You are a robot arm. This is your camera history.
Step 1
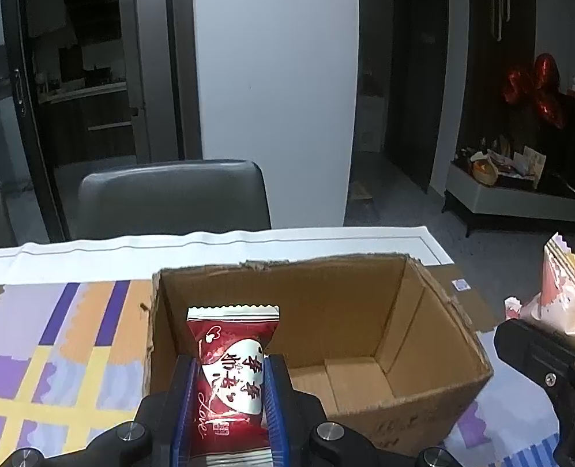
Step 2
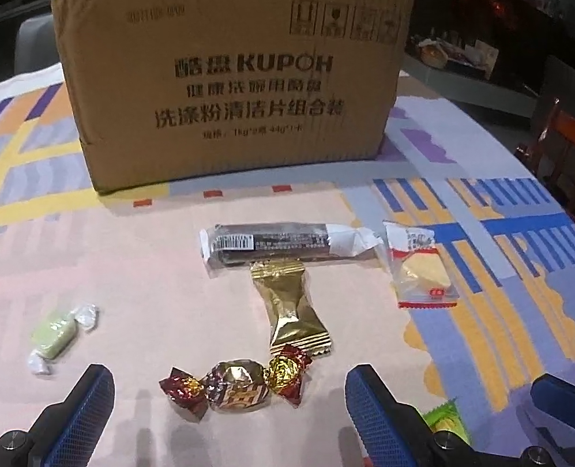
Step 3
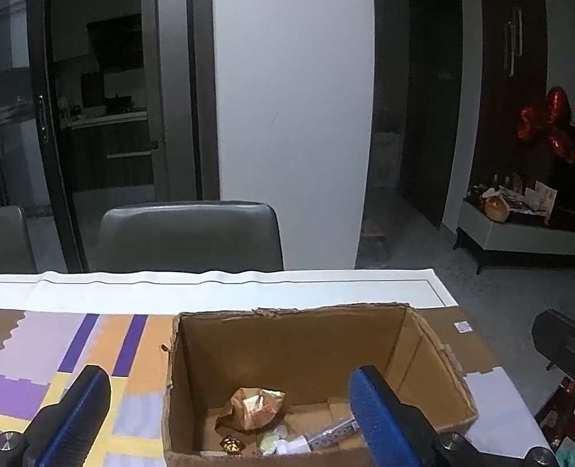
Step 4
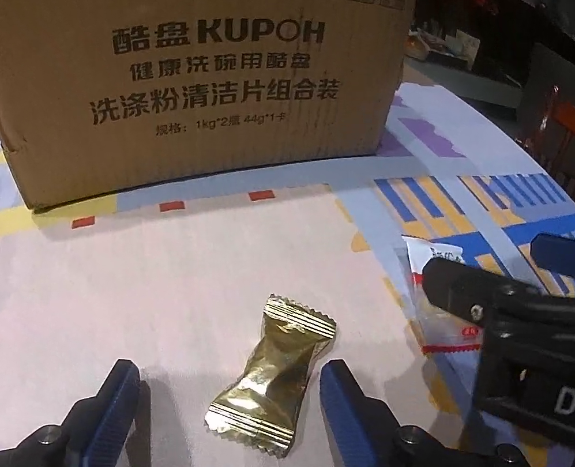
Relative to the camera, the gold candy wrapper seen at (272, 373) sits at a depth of 114 millimetres.
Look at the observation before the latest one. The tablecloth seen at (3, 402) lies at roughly 316 millimetres from the camera.
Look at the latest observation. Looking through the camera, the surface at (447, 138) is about 296 millimetres away.
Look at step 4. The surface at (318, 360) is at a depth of 131 millimetres.
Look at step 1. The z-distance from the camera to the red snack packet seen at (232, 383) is 100 millimetres.
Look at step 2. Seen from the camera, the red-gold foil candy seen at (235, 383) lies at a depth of 131 millimetres.
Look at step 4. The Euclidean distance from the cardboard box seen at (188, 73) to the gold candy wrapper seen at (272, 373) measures 136 millimetres.
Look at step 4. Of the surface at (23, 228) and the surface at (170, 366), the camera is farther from the surface at (23, 228).
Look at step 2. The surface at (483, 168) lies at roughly 330 millimetres from the camera.
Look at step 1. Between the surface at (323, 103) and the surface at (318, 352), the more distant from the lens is the surface at (323, 103).
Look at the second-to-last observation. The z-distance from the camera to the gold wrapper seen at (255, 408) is 313 millimetres.
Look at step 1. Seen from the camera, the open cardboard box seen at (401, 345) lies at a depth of 334 millimetres.
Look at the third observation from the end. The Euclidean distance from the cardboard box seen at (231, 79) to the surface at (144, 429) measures 200 millimetres.
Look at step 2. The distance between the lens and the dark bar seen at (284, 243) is 197 millimetres.
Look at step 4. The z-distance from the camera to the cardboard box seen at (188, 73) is 152 millimetres.
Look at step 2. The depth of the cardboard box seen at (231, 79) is 207 millimetres.
